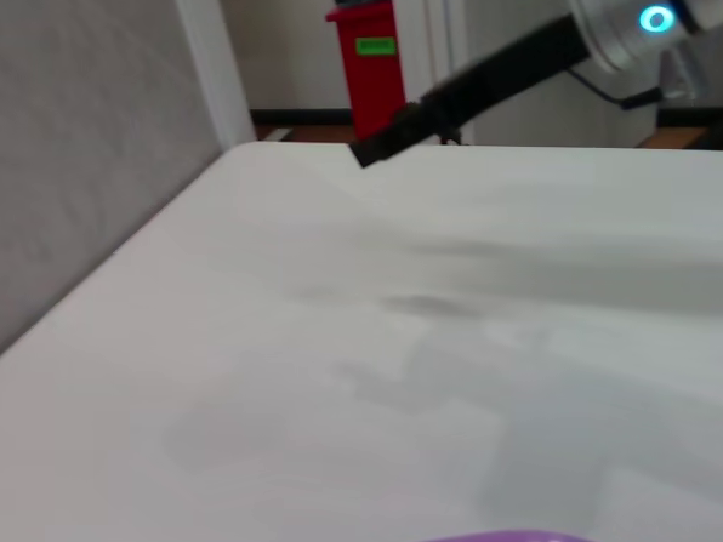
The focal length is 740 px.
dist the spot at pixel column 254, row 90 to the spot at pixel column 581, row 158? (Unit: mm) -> Approximately 2268 mm
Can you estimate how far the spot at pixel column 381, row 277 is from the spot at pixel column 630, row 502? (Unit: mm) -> Approximately 311 mm
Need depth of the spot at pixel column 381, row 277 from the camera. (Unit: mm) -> Approximately 698 mm
